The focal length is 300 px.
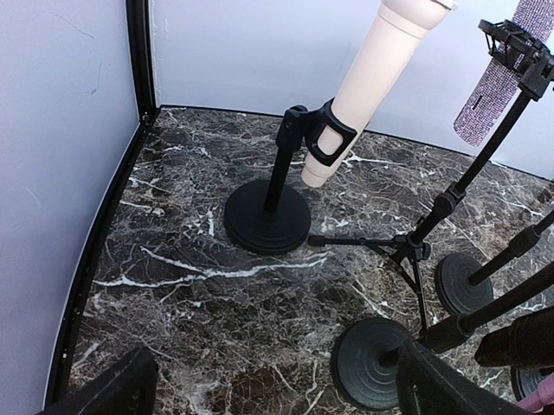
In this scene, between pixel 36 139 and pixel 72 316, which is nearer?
pixel 36 139

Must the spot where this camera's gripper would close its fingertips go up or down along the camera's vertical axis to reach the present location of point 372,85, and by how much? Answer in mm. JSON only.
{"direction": "up", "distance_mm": 139}

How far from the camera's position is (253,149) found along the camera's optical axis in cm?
46.7

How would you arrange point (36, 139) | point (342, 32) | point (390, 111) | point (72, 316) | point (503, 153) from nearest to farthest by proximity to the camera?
point (36, 139), point (72, 316), point (342, 32), point (390, 111), point (503, 153)

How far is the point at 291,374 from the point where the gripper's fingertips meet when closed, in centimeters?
21.4

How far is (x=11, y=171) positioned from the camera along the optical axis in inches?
7.95

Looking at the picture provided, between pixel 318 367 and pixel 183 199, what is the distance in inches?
10.50

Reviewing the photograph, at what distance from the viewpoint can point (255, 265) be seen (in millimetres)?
344

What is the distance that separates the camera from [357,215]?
1.358ft

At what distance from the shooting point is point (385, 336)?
28.9 centimetres

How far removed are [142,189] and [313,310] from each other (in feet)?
0.91

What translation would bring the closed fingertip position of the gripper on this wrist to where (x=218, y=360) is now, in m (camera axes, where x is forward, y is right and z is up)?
(0.178, -0.054, -0.098)

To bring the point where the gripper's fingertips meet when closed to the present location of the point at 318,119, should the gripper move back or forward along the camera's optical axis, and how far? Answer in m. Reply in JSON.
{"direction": "forward", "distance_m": 0.143}

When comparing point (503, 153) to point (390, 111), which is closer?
point (390, 111)

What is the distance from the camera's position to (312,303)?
32.3 centimetres

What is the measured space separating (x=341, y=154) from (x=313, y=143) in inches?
1.00

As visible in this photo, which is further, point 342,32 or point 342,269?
point 342,32

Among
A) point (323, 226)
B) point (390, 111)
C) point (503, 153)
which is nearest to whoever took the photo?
point (323, 226)

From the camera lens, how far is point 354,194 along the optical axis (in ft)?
1.44

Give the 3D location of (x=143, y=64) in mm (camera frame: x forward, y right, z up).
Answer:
(452, -224, 256)

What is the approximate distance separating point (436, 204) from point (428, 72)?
0.36 m

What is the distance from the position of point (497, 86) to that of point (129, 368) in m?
0.34

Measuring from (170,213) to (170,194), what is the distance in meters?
0.03

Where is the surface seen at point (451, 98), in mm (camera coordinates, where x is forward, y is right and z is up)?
(502, 373, 225)

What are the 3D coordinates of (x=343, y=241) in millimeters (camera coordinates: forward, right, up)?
(354, 90, -40)

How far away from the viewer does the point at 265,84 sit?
513 mm

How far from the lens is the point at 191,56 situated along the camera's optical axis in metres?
0.47
